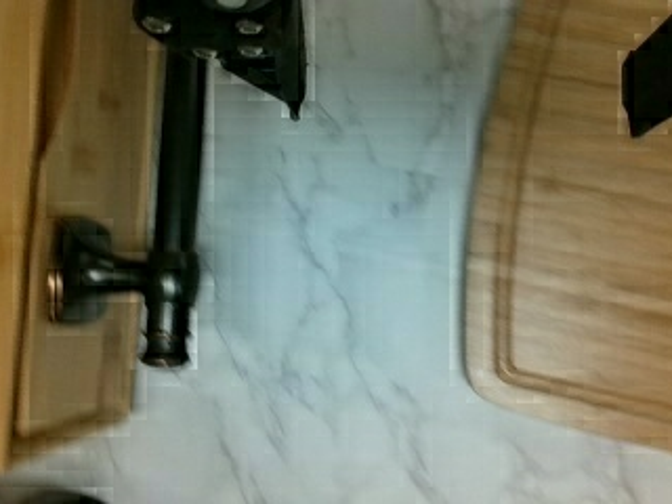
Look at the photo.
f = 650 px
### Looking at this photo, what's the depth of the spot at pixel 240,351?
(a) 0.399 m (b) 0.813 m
a

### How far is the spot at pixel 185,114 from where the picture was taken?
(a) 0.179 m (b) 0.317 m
b

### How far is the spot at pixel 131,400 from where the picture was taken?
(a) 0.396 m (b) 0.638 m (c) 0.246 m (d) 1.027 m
a

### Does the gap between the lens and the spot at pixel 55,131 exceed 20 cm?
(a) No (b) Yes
b

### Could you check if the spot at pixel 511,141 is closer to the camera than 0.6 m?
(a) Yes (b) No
a

